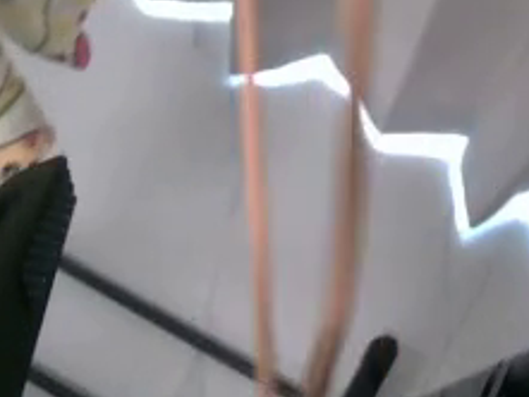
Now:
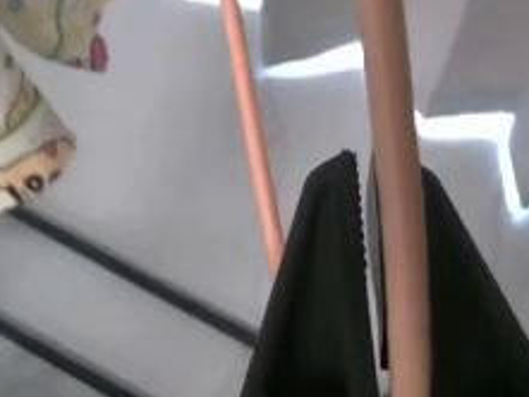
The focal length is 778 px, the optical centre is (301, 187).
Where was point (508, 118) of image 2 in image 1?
[462, 140]
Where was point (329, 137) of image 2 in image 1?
[288, 151]
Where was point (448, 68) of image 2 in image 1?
[406, 86]
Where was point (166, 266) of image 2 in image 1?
[123, 273]
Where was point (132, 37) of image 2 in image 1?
[97, 44]
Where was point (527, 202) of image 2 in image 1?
[475, 222]
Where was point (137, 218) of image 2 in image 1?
[95, 224]
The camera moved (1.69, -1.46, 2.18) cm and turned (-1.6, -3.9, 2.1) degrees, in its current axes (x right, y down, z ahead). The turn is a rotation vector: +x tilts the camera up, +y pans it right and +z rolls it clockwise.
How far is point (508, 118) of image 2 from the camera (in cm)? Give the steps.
Same point in image 1: (462, 140)
Lens distortion: small
Without the rotation = (462, 140) rotated by (1.6, 3.9, -2.1) degrees = (516, 110)
Disparity in x = 516 - 508 = 8 px, too small to triangulate
Estimated depth ≈ 111.7 cm
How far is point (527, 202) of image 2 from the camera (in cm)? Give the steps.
Same point in image 1: (475, 222)
Lens distortion: small
Without the rotation = (475, 222) rotated by (1.6, 3.9, -2.1) degrees = (532, 193)
Disparity in y = 193 - 202 = -9 px, too small to triangulate
Estimated depth ≈ 114.0 cm
